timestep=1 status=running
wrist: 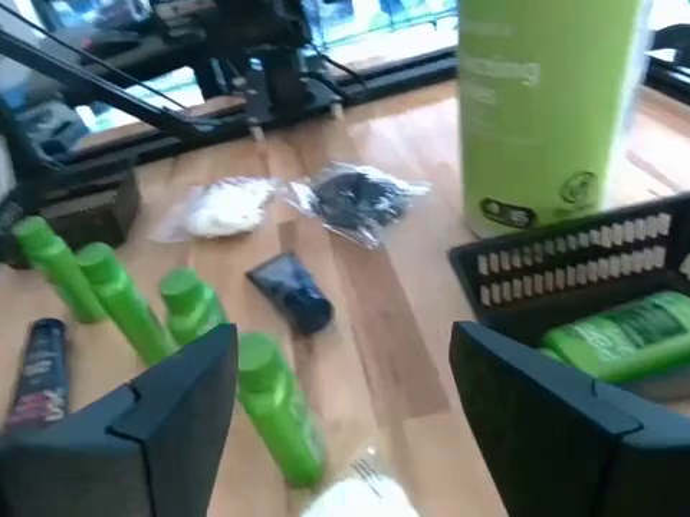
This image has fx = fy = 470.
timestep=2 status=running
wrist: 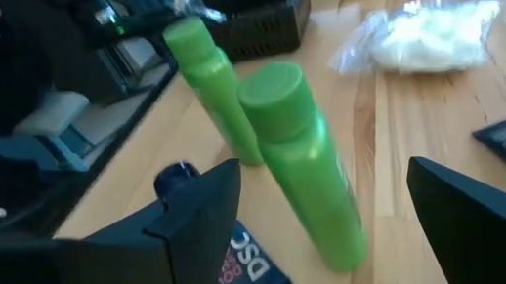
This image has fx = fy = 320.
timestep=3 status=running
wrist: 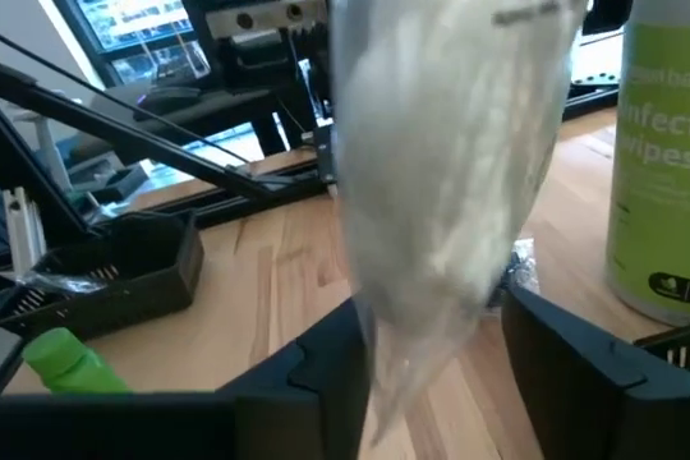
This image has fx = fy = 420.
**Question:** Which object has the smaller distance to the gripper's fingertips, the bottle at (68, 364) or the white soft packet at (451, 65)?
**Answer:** the white soft packet

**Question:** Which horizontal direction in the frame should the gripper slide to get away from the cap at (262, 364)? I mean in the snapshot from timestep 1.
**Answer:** right

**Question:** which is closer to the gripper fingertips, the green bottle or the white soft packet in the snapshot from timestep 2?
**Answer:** the green bottle

